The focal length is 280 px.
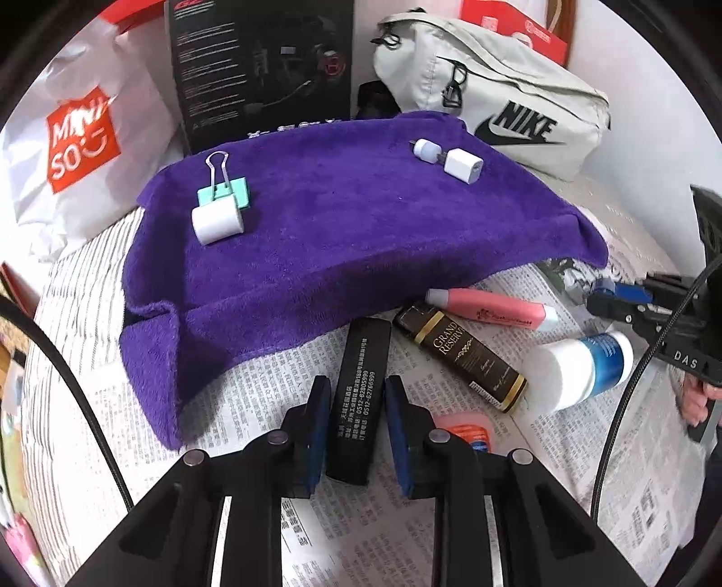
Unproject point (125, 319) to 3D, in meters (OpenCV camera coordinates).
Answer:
(-0.115, 0.003, 0.102)

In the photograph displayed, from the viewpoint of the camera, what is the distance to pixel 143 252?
132 millimetres

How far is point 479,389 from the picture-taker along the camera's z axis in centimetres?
12.1

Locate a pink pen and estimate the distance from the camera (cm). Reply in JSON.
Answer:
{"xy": [491, 309], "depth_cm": 14.2}

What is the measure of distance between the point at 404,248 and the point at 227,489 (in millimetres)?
122

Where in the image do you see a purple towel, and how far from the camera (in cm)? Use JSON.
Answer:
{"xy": [352, 235], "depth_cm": 18.1}

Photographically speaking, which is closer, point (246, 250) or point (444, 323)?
point (444, 323)

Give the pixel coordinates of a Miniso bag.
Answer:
(81, 149)

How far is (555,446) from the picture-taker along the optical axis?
10.7cm

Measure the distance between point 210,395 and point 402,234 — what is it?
0.16 metres

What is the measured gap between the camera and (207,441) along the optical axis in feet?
0.35

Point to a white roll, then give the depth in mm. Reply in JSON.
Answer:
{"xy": [218, 221], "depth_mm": 163}

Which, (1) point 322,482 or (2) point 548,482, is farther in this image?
(1) point 322,482

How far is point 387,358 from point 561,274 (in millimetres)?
170

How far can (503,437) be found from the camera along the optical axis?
0.11 metres

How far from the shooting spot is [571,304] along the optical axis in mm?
163

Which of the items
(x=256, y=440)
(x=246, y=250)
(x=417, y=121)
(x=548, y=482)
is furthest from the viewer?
(x=417, y=121)

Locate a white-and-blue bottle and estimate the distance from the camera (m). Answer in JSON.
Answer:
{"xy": [577, 366], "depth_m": 0.099}

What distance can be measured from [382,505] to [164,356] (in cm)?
11.1

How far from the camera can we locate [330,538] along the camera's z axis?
0.288 ft

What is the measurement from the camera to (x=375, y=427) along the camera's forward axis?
0.11m

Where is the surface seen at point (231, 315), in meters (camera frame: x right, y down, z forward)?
(-0.052, 0.001, 0.109)

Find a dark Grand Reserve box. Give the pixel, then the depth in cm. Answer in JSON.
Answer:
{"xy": [460, 356], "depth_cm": 12.8}
